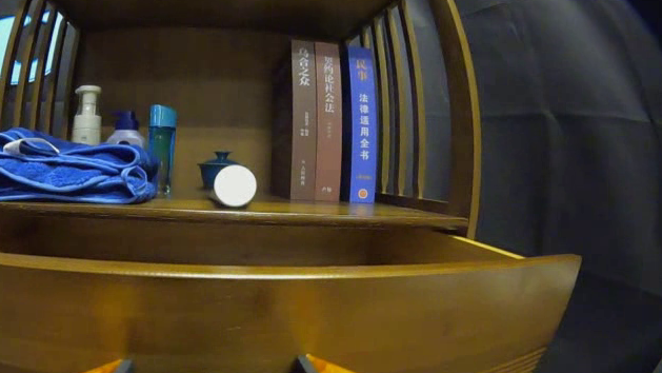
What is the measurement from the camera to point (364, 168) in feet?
1.676

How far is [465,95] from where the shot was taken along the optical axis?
361 mm

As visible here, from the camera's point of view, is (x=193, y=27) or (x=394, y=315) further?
(x=193, y=27)

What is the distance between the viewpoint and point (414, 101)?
45.5cm

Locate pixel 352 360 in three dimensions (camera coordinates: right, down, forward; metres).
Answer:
(0.017, 0.097, 0.153)

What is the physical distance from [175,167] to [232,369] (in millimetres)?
511

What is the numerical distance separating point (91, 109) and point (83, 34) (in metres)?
0.253

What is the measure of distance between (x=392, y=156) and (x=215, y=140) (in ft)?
1.009

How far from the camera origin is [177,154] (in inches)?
22.25

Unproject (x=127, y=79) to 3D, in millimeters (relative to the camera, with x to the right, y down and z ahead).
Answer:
(-349, -240, 526)

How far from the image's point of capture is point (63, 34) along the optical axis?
0.407 m

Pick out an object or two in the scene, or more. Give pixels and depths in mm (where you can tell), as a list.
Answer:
- drawer [204, 312]: 127 mm
- pump bottle [86, 115]: 399 mm
- small dark lidded cup [217, 164]
- folded blue towel [65, 170]: 237 mm
- teal tumbler [162, 143]: 436 mm

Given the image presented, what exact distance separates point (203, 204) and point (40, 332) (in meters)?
0.212

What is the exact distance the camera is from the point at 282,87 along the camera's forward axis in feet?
1.764

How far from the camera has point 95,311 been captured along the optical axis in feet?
0.358

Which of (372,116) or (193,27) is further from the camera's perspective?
(193,27)

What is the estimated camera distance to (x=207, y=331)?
0.127m

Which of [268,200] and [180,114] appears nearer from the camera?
[268,200]
